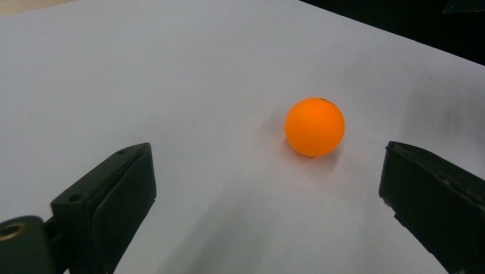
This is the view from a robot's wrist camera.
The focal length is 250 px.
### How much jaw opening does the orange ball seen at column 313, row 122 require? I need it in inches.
It measures about 1.5 inches.

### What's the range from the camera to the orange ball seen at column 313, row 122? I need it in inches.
6.1 inches from the camera.

